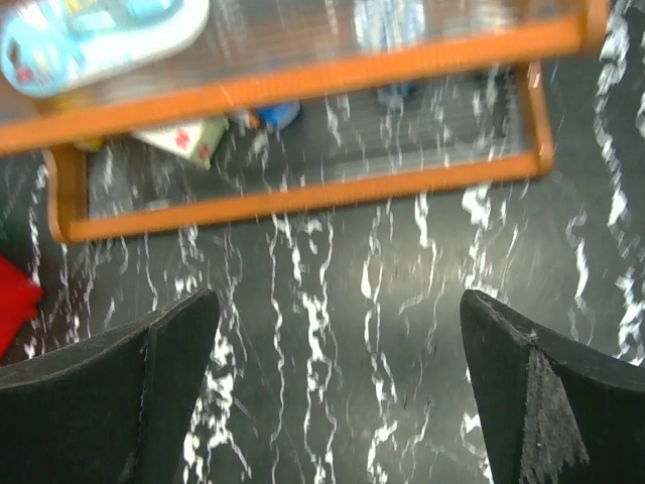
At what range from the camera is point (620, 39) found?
15.48 inches

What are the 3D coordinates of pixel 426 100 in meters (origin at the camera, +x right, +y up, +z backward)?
(0.105, 0.141, -0.430)

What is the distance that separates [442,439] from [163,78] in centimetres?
37.7

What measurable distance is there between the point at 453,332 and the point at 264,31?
0.970 ft

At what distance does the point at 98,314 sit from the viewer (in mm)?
483

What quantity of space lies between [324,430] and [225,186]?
26.4 cm

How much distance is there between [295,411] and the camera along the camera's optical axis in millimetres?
421

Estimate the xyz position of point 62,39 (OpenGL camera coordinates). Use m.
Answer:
(-0.191, 0.149, -0.338)

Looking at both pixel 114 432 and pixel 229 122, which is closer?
pixel 114 432

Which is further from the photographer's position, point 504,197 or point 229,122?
point 229,122

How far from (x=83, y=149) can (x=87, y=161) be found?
13mm

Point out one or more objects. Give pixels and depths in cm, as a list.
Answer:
- wooden rack (303, 197): 42.2 cm
- table (354, 402): 40.9 cm

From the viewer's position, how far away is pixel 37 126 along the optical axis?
330 mm

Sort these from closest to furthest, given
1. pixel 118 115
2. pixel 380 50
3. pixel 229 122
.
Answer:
pixel 380 50, pixel 118 115, pixel 229 122

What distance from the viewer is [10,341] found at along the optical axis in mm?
501

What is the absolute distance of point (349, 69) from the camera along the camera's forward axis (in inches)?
11.11

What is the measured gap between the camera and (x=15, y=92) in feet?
1.126

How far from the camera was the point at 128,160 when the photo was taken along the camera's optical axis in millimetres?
497
